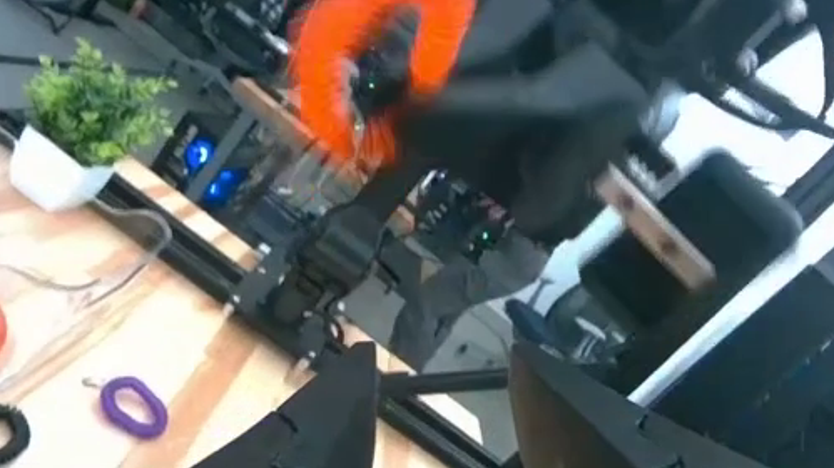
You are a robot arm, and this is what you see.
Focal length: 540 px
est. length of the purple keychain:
59 mm
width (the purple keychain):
40 mm
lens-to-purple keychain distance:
418 mm
